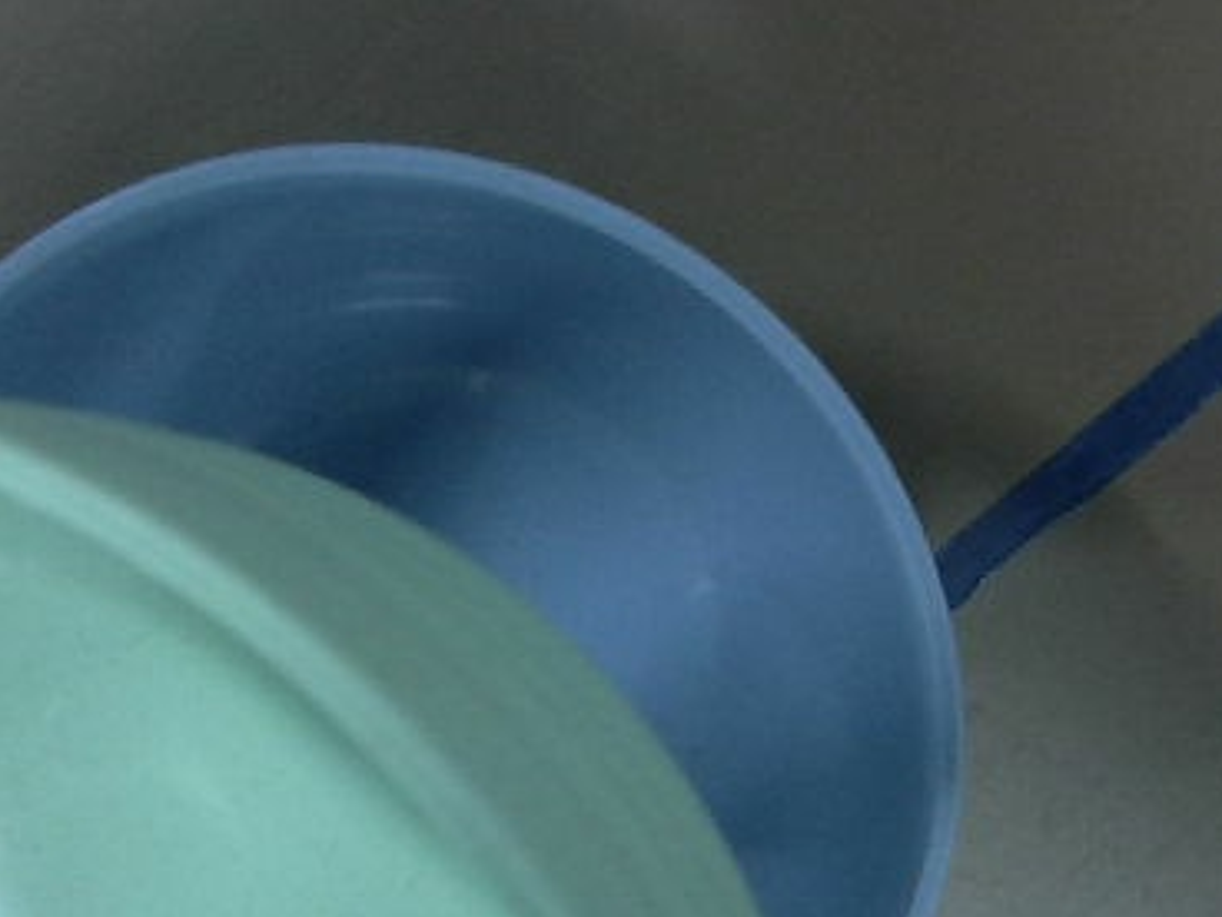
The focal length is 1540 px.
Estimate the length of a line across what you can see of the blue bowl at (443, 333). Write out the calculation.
True size ≈ 12.5 cm
Edge pixels: (121, 193), (958, 775)
Size in pixels = √((958 - 121)² + (775 - 193)²) = 1019 px
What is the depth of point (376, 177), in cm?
18.5
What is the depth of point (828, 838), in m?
0.22
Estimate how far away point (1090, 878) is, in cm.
26.9
